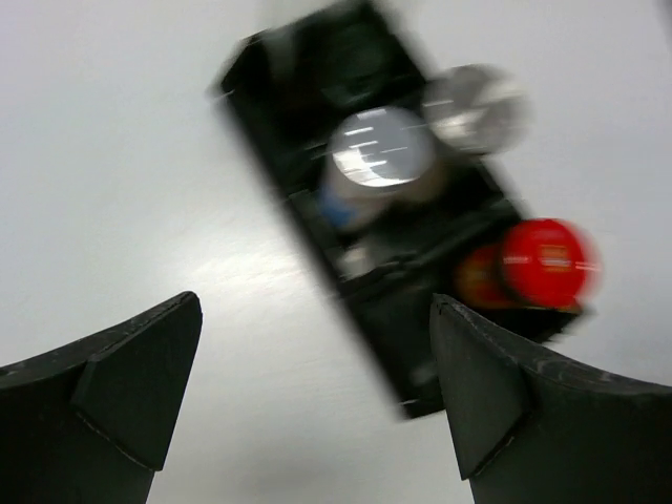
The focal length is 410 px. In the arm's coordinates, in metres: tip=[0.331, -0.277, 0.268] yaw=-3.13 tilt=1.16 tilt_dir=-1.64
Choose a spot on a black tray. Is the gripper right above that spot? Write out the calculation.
Black tray: at (288, 121)
Where the gripper would land: (275, 343)
Gap right in the image ≈ 0.002 m
Gap up in the image ≈ 0.207 m
Image right, in the arm's axes = (cos(yaw), sin(yaw)) = (cos(-3.13), sin(-3.13)) = (-1.000, -0.012)
Image up, in the arm's axes = (-sin(yaw), cos(yaw)) = (0.012, -1.000)
Move = gap right * image right + gap up * image up = 0.002 * (-1.000, -0.012) + 0.207 * (0.012, -1.000) = (0.000, -0.207) m
New position = tip + move = (0.331, -0.277) + (0.000, -0.207) = (0.331, -0.484) m
Length of the move = sqrt(0.000^2 + (-0.207)^2) = 0.207 m
Lined up (within 0.02 m)? 0.207 >= 0.02, so no
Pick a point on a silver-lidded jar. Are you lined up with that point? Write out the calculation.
Silver-lidded jar: at (475, 107)
Where the gripper would land: (275, 343)
Gap right in the image ≈ 0.127 m
Gap up in the image ≈ 0.156 m
Image right, in the arm's axes = (cos(yaw), sin(yaw)) = (cos(-3.13), sin(-3.13)) = (-1.000, -0.012)
Image up, in the arm's axes = (-sin(yaw), cos(yaw)) = (0.012, -1.000)
Move = gap right * image right + gap up * image up = 0.127 * (-1.000, -0.012) + 0.156 * (0.012, -1.000) = (-0.125, -0.158) m
New position = tip + move = (0.331, -0.277) + (-0.125, -0.158) = (0.206, -0.435) m
Length of the move = sqrt((-0.125)^2 + (-0.158)^2) = 0.201 m
Lined up (within 0.02 m)? 0.201 >= 0.02, so no
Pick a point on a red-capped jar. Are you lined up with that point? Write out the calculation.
Red-capped jar: at (542, 267)
Where the gripper would land: (275, 343)
Gap right in the image ≈ 0.157 m
Gap up in the image ≈ 0.038 m
Image right, in the arm's axes = (cos(yaw), sin(yaw)) = (cos(-3.13), sin(-3.13)) = (-1.000, -0.012)
Image up, in the arm's axes = (-sin(yaw), cos(yaw)) = (0.012, -1.000)
Move = gap right * image right + gap up * image up = 0.157 * (-1.000, -0.012) + 0.038 * (0.012, -1.000) = (-0.157, -0.040) m
New position = tip + move = (0.331, -0.277) + (-0.157, -0.040) = (0.174, -0.317) m
Length of the move = sqrt((-0.157)^2 + (-0.040)^2) = 0.162 m
Lined up (within 0.02 m)? 0.162 >= 0.02, so no
